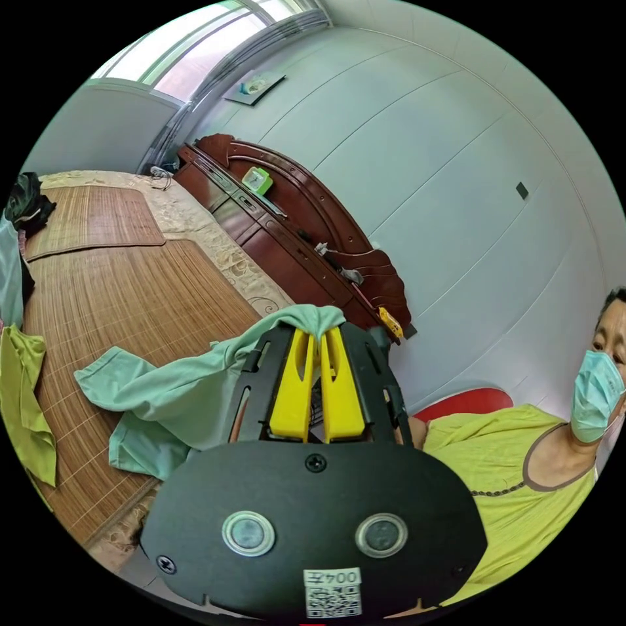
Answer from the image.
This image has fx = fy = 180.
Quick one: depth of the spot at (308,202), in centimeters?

135.8 centimeters.

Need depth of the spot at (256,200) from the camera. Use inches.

About 49.6 inches from the camera.

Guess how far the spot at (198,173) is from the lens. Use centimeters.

I'd say 129.8 centimeters.

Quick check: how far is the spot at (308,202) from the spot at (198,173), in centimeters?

About 119.6 centimeters.

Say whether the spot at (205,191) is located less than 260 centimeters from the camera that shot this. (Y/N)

Y

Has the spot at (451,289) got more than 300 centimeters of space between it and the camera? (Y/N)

N

